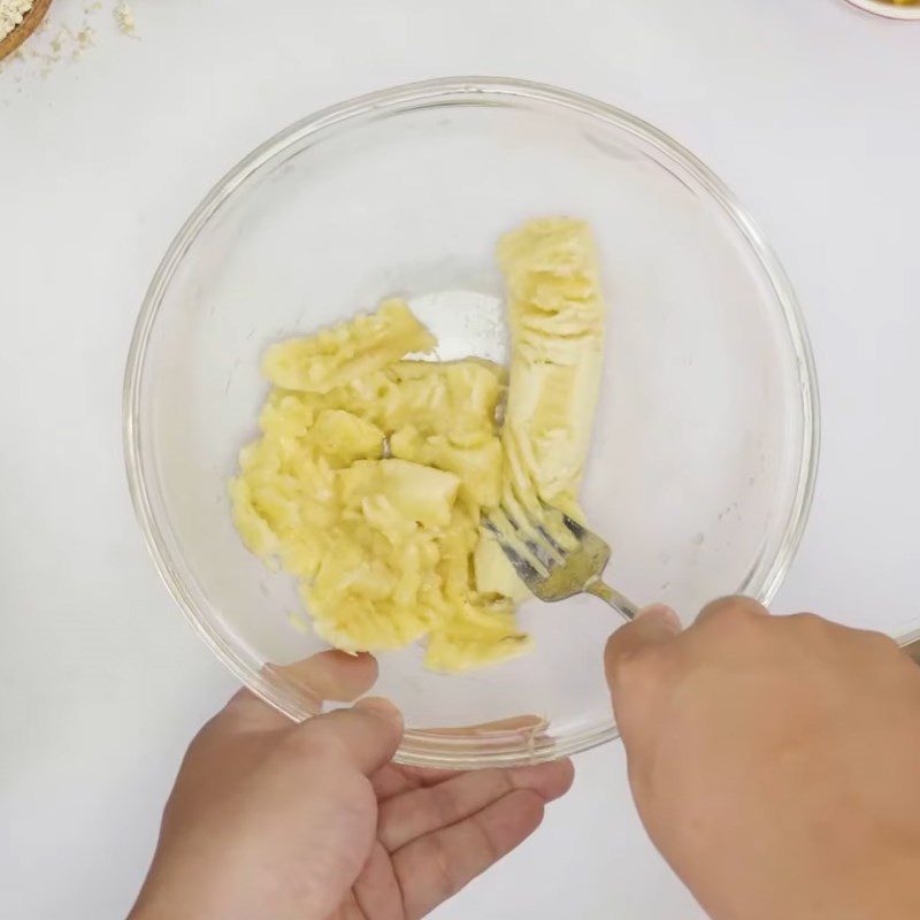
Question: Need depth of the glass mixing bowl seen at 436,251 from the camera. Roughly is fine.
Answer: Roughly 50 cm

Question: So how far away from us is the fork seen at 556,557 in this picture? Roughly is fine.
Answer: Roughly 47 cm

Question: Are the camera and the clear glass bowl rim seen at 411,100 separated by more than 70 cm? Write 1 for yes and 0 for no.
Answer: 0

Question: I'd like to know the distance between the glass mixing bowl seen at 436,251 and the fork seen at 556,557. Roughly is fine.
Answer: Roughly 11 cm

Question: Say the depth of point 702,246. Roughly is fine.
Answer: Roughly 48 cm

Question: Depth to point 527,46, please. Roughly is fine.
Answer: Roughly 49 cm

